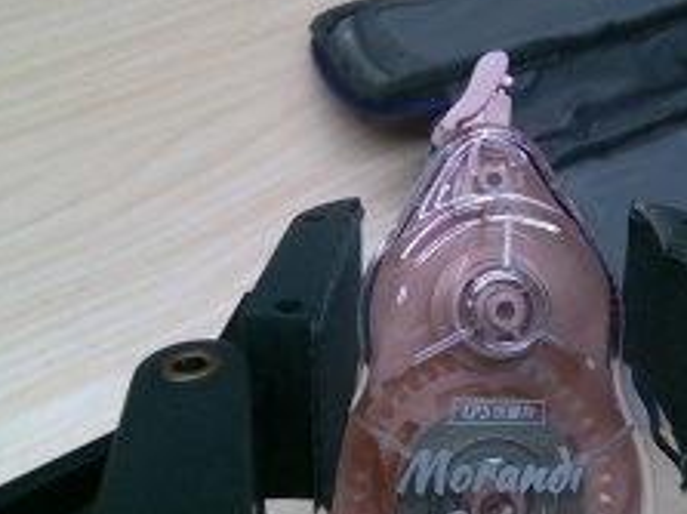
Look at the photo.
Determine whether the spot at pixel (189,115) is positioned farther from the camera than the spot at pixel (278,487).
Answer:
Yep
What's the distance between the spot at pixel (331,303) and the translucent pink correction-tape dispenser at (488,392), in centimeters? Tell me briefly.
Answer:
My estimate is 2.3 centimeters.
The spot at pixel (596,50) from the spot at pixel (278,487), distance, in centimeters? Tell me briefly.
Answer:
I'd say 20.4 centimeters.
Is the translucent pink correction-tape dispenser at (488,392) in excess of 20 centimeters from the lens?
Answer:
Nope
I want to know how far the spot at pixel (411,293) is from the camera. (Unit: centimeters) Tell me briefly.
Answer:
8.8 centimeters or so.
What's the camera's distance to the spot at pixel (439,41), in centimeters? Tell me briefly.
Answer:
It's about 24.3 centimeters away.
